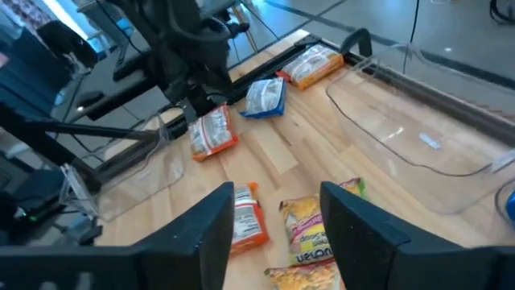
Operator: Can you estimate how wide the blue packet @ <267, 89> actually is? Use centimetres.
Robot: 9.7
Operator: How far away from the viewer does the blue packet @ <267, 89> sit? Use centimetres.
Robot: 63.8
